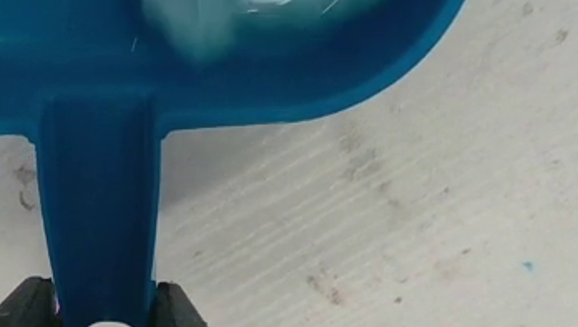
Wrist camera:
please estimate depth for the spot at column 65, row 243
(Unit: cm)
12.0 cm, roughly.
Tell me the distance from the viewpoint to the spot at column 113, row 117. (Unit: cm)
About 11.9 cm.
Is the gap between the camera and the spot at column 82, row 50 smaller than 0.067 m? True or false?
False
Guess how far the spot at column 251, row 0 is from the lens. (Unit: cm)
I'd estimate 12.8 cm.
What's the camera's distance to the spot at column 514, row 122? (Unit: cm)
I'd estimate 17.8 cm.
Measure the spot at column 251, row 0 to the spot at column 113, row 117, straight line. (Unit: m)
~0.032 m
